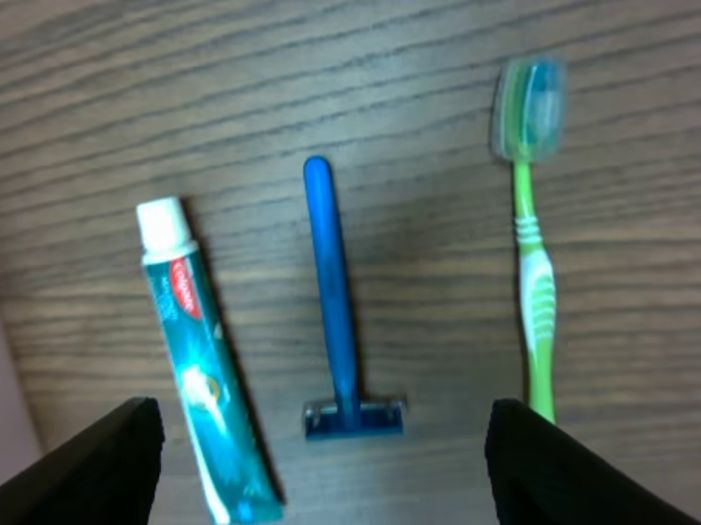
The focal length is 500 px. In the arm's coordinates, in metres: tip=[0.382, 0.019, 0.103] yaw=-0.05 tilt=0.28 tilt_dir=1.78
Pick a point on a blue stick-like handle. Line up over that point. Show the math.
Blue stick-like handle: at (322, 205)
Spot straight below the gripper: (336, 294)
Offset right in the picture ≈ -0.006 m
Offset up in the picture ≈ 0.034 m
Picture right, in the arm's axes = (cos(yaw), sin(yaw)) = (cos(-0.05), sin(-0.05)) = (0.999, -0.050)
Picture up, in the arm's axes = (-sin(yaw), cos(yaw)) = (0.050, 0.999)
Move = offset right · picture right + offset up · picture up = -0.006 · (0.999, -0.050) + 0.034 · (0.050, 0.999) = (-0.004, 0.034) m
New position = tip + move = (0.382, 0.019) + (-0.004, 0.034) = (0.378, 0.053) m
Distance to move = √((-0.004)² + 0.034²) = 0.034 m
Lined up already (within 0.02 m)? 0.034 ≥ 0.02, so no
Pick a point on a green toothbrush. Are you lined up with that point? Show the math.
Green toothbrush: at (528, 99)
Spot straight below the gripper: (336, 294)
Offset right in the picture ≈ 0.064 m
Offset up in the picture ≈ 0.071 m
Picture right, in the arm's axes = (cos(yaw), sin(yaw)) = (cos(-0.05), sin(-0.05)) = (0.999, -0.050)
Picture up, in the arm's axes = (-sin(yaw), cos(yaw)) = (0.050, 0.999)
Move = offset right · picture right + offset up · picture up = 0.064 · (0.999, -0.050) + 0.071 · (0.050, 0.999) = (0.067, 0.068) m
New position = tip + move = (0.382, 0.019) + (0.067, 0.068) = (0.449, 0.087) m
Distance to move = √(0.067² + 0.068²) = 0.095 m
Lined up (within 0.02 m)? 0.095 ≥ 0.02, so no
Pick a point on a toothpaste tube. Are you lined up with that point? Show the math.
Toothpaste tube: at (243, 502)
Spot straight below the gripper: (336, 294)
Offset right in the picture ≈ -0.038 m
Offset up in the picture ≈ -0.094 m
Picture right, in the arm's axes = (cos(yaw), sin(yaw)) = (cos(-0.05), sin(-0.05)) = (0.999, -0.050)
Picture up, in the arm's axes = (-sin(yaw), cos(yaw)) = (0.050, 0.999)
Move = offset right · picture right + offset up · picture up = -0.038 · (0.999, -0.050) + (-0.094) · (0.050, 0.999) = (-0.043, -0.092) m
New position = tip + move = (0.382, 0.019) + (-0.043, -0.092) = (0.339, -0.073) m
Distance to move = √((-0.043)² + (-0.092)²) = 0.102 m
Lined up (within 0.02 m)? 0.102 ≥ 0.02, so no
